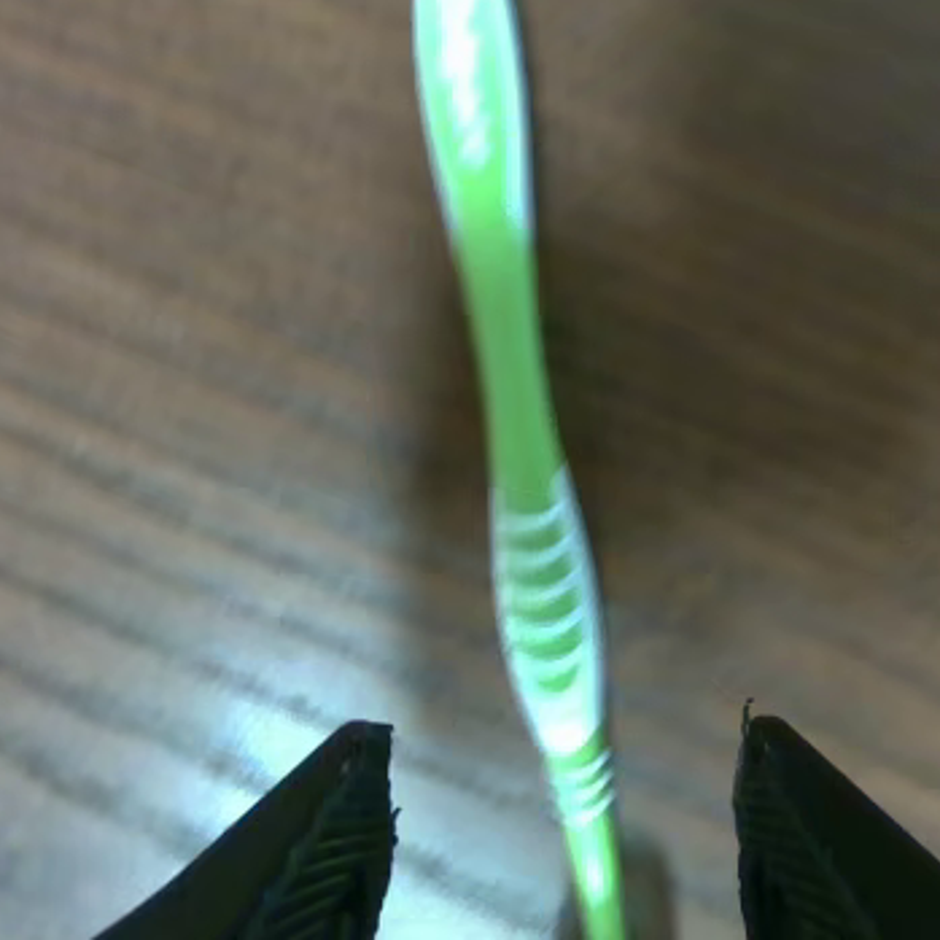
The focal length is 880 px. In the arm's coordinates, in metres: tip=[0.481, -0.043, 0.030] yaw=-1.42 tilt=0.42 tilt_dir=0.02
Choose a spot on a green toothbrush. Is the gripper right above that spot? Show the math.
Green toothbrush: pixel (518, 483)
Spot straight below the gripper: (526, 677)
Offset right in the picture ≈ -0.001 m
Offset up in the picture ≈ 0.028 m
Picture right, in the arm's axes = (cos(yaw), sin(yaw)) = (cos(-1.42), sin(-1.42)) = (0.150, -0.989)
Picture up, in the arm's axes = (-sin(yaw), cos(yaw)) = (0.989, 0.150)
Move = offset right · picture right + offset up · picture up = -0.001 · (0.150, -0.989) + 0.028 · (0.989, 0.150) = (0.028, 0.005) m
Target = tip + move = (0.481, -0.043) + (0.028, 0.005) = (0.509, -0.038) m
Length of the move = √(0.028² + 0.005²) = 0.028 m
Lined up (within 0.02 m)? 0.028 ≥ 0.02, so no
